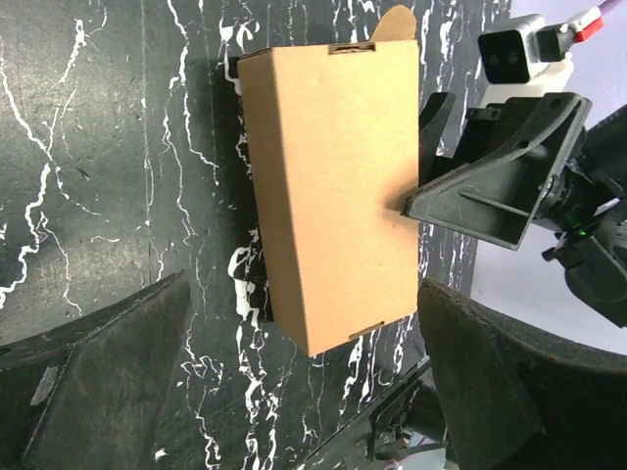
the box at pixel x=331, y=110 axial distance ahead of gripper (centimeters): 10.3
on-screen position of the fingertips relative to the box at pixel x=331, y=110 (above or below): below
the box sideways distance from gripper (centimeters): right by 1.4
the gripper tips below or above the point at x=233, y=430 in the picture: above
